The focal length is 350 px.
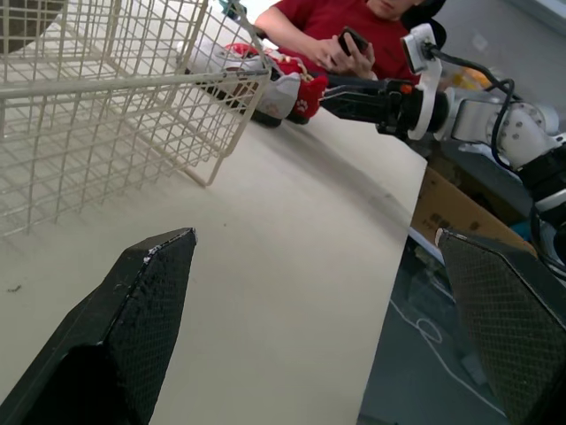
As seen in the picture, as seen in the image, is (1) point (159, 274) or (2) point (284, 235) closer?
(1) point (159, 274)

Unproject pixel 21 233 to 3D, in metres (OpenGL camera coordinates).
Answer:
(-0.141, -0.012, -0.185)

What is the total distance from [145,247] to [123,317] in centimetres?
2.0

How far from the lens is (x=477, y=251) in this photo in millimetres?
80

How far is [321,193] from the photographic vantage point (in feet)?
1.254

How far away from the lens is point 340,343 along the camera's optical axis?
24.2 cm

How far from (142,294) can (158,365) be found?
0.060 feet

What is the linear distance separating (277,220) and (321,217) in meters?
0.059

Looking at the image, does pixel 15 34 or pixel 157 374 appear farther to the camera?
pixel 15 34

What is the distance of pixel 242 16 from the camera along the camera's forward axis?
0.239 metres

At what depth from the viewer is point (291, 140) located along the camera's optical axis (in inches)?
17.41

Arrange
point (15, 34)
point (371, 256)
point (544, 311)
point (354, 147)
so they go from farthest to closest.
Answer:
point (354, 147) > point (371, 256) > point (15, 34) > point (544, 311)

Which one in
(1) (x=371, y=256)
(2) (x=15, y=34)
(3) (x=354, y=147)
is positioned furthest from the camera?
(3) (x=354, y=147)

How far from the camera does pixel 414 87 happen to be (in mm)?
394

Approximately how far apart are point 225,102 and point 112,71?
12.8 cm

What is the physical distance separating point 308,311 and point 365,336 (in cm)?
5.0

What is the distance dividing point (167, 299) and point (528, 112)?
435 mm

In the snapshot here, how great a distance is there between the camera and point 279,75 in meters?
0.425

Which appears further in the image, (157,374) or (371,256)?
(371,256)

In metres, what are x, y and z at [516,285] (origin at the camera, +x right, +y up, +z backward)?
(0.046, -0.015, -0.068)

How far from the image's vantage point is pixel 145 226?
0.230 m

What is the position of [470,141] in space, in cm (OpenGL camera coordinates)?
(22.2, 8.3, -40.8)

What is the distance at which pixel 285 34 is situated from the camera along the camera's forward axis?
1.055 meters
